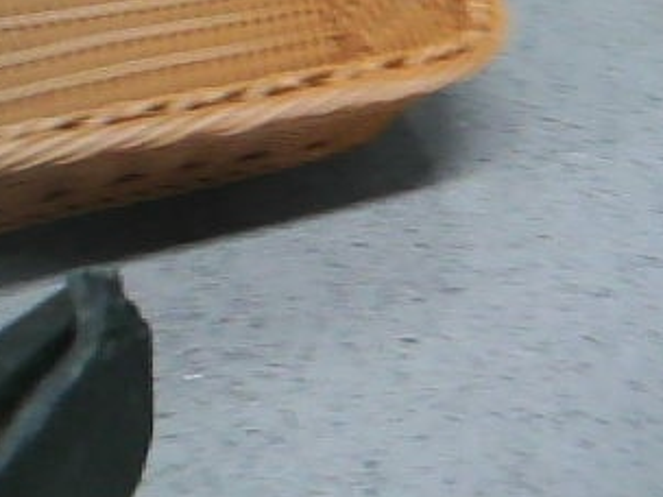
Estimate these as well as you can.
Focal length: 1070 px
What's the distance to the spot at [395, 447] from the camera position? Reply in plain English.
Around 12.1 inches.
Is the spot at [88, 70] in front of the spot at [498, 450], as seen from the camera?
no
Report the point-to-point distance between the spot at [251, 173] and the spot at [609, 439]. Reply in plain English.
Just about 5.6 inches.
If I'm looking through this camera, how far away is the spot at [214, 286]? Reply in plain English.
Roughly 13.5 inches from the viewpoint.
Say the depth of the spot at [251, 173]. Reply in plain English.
That's 14.2 inches.
